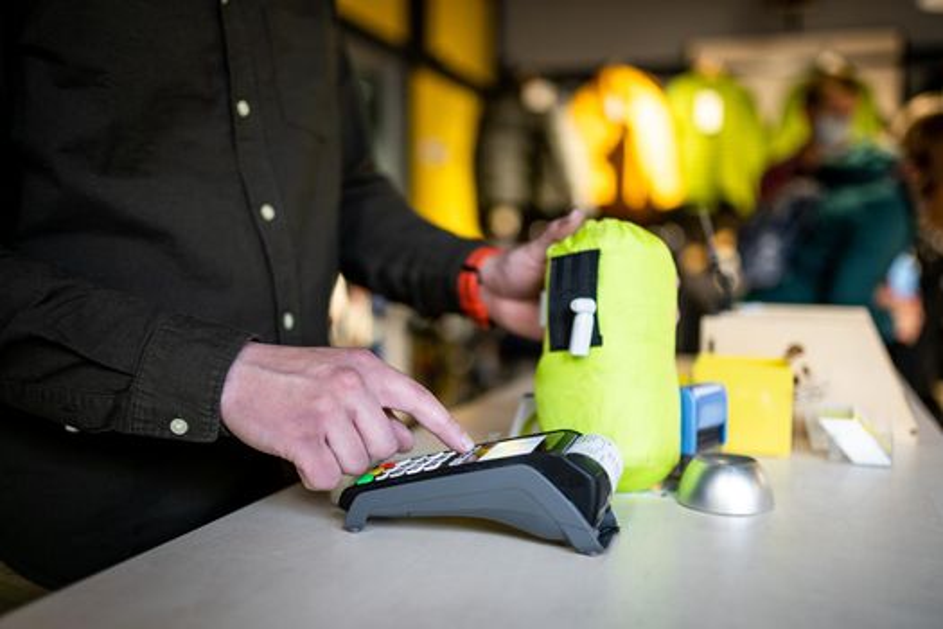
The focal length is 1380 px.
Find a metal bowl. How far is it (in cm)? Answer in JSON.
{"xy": [724, 486], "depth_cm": 105.1}
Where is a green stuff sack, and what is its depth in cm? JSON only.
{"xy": [613, 345], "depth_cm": 108.7}
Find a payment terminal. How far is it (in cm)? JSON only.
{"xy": [503, 487], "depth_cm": 95.9}
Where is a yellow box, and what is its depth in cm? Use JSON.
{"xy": [753, 401], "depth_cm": 124.0}
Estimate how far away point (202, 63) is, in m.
1.203
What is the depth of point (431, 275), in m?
1.373
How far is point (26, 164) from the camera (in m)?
1.137
